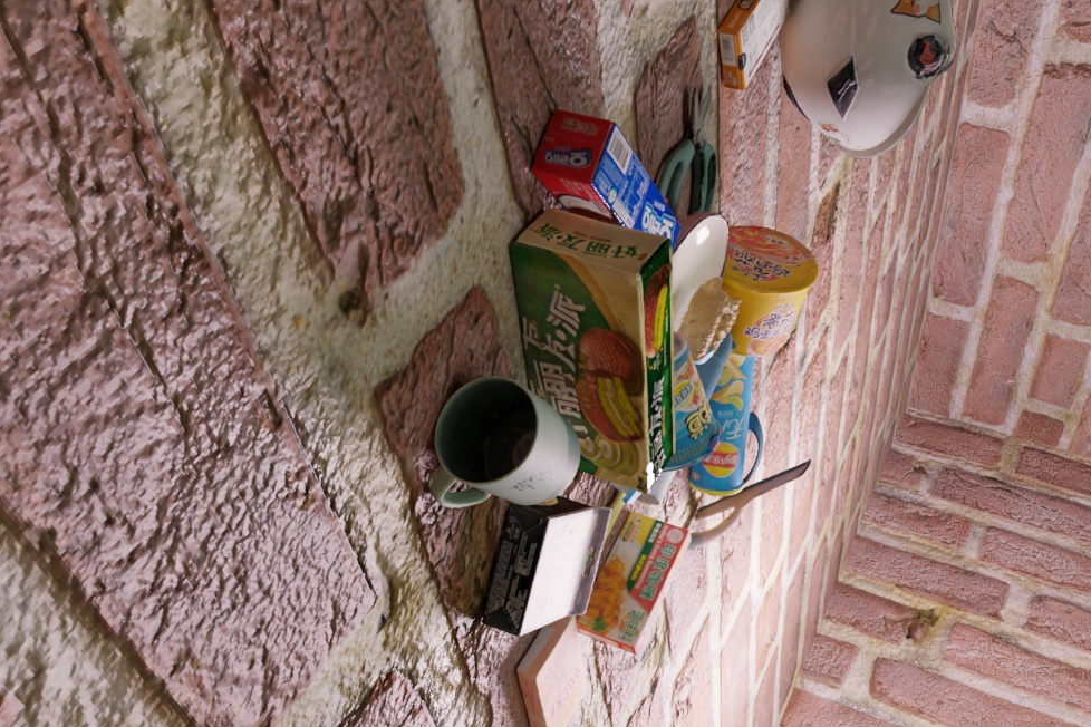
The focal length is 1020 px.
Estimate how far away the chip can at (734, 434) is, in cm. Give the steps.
Opposite edges: (754, 357), (716, 495)
Real span across the view ≈ 18.3 cm
Apparent span = √((754 − 716)² + (495 − 357)²) = 143 px
Depth = focal length × real span ÷ apparent span = 1020 × 18.3 ÷ 143 = 130.5 cm
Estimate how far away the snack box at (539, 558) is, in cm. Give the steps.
Opposite edges: (560, 497), (526, 633)
Real span across the view ≈ 13.2 cm
Apparent span = √((560 − 526)² + (633 − 497)²) = 140 px
Depth = focal length × real span ÷ apparent span = 1020 × 13.2 ÷ 140 = 96.2 cm
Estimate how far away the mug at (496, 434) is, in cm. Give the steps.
Opposite edges: (433, 443), (579, 444)
Real span across the view ≈ 11.3 cm
Apparent span = √((579 − 433)² + (444 − 443)²) = 146 px
Depth = focal length × real span ÷ apparent span = 1020 × 11.3 ÷ 146 = 78.9 cm
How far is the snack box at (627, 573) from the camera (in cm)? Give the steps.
Opposite edges: (662, 520), (607, 642)
Real span across the view ≈ 15.5 cm
Apparent span = √((662 − 607)² + (642 − 520)²) = 134 px
Depth = focal length × real span ÷ apparent span = 1020 × 15.5 ÷ 134 = 118.0 cm
